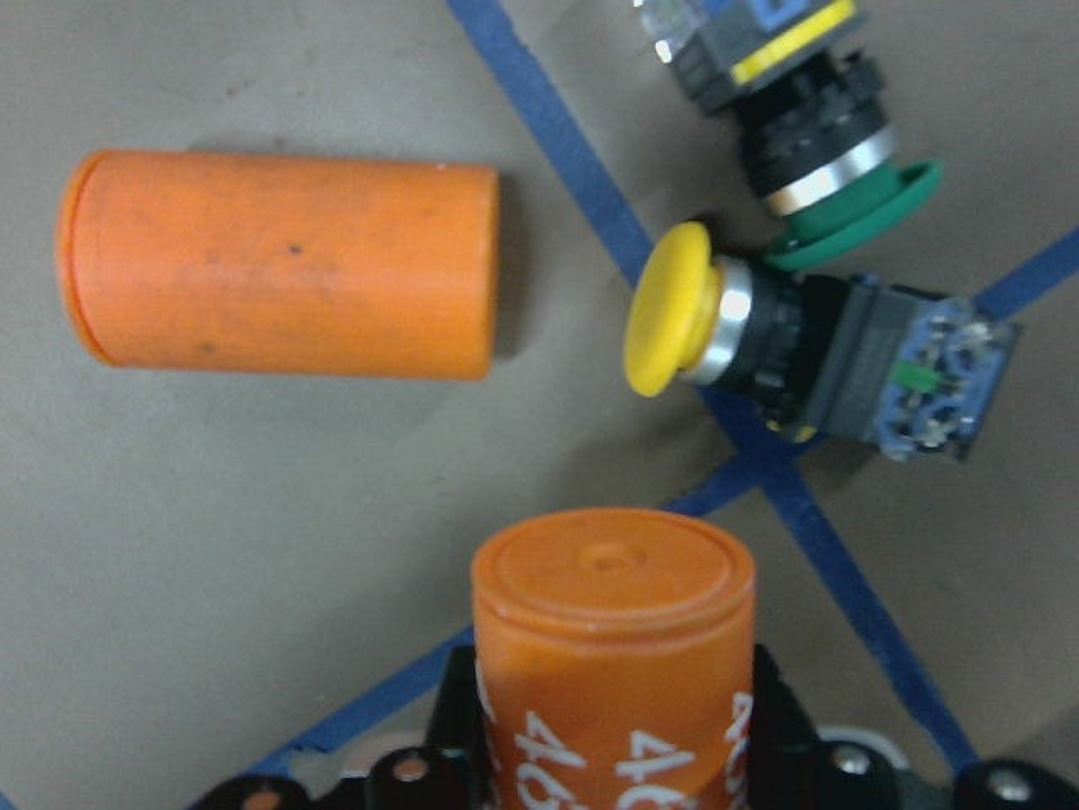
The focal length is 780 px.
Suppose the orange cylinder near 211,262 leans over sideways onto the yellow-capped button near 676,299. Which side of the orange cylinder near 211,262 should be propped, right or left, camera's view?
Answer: right
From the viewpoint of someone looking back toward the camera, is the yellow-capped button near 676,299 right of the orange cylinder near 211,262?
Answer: no
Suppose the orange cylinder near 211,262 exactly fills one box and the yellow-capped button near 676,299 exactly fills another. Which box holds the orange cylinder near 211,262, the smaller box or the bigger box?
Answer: the bigger box
